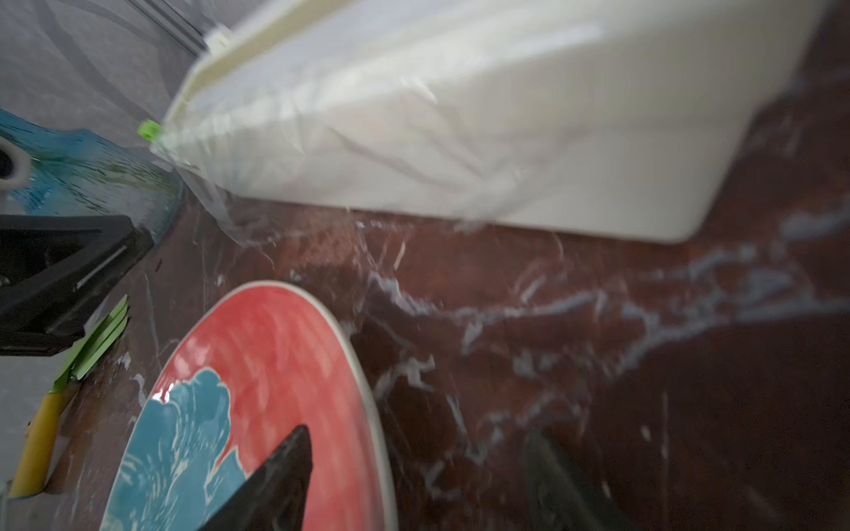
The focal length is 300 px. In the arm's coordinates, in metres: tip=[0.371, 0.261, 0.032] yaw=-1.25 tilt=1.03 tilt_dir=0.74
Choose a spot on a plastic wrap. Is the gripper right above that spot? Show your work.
Plastic wrap: at (559, 115)
Going straight down, the gripper lands at: (452, 434)
Gap right in the image ≈ 0.060 m
Gap up in the image ≈ 0.057 m
Image right, in the arm's axes = (cos(yaw), sin(yaw)) = (cos(-1.25), sin(-1.25)) = (0.315, -0.949)
Image up, in the arm's axes = (-sin(yaw), cos(yaw)) = (0.949, 0.315)
Move = gap right × image right + gap up × image up = 0.060 × (0.315, -0.949) + 0.057 × (0.949, 0.315) = (0.073, -0.039) m
Target = tip + move = (0.371, 0.261) + (0.073, -0.039) = (0.444, 0.222) m
Distance to move = √(0.073² + (-0.039)²) = 0.083 m
Lined up (within 0.02 m)? 0.083 ≥ 0.02, so no
